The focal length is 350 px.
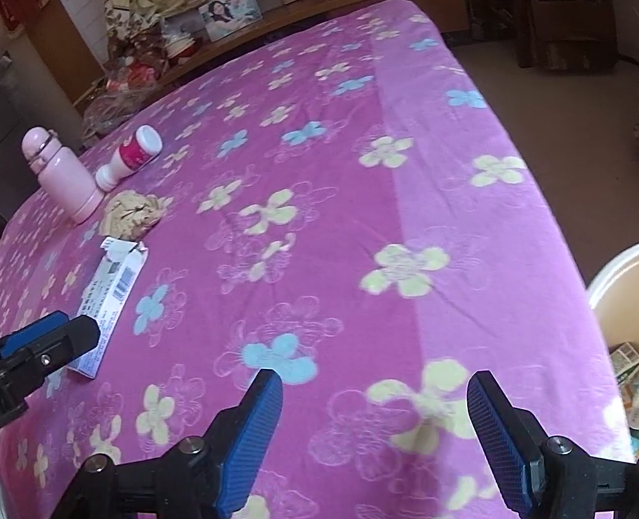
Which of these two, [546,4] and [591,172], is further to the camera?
[546,4]

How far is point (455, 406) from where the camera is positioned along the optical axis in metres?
0.127

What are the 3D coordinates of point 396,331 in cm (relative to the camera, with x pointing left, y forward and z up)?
(-3.5, 15.8, -3.3)

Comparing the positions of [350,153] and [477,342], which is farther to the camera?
[350,153]

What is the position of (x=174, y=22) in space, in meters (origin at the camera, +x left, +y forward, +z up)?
(0.724, 1.285, 1.105)

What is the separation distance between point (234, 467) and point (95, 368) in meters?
0.224

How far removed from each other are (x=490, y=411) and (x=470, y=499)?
0.049 m

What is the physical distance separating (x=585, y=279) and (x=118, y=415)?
0.733 m

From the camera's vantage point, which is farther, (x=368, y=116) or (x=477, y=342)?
(x=368, y=116)

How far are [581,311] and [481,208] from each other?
0.081 metres

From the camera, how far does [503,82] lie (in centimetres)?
102.4

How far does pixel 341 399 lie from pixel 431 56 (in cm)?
36.2

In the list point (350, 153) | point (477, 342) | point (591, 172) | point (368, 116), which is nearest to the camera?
point (477, 342)

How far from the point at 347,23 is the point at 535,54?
0.882 m

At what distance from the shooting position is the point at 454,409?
0.126 m

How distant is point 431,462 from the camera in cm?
11.7

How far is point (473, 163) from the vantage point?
20.5 cm

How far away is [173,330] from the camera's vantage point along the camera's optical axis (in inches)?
8.68

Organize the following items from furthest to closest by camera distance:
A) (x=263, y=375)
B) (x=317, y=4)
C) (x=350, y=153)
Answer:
(x=317, y=4) > (x=350, y=153) > (x=263, y=375)

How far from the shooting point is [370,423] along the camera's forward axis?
0.448 feet

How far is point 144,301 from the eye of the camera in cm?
25.5

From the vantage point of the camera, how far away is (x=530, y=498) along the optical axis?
54mm

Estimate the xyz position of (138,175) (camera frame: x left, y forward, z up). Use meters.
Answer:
(0.257, 0.442, 0.119)
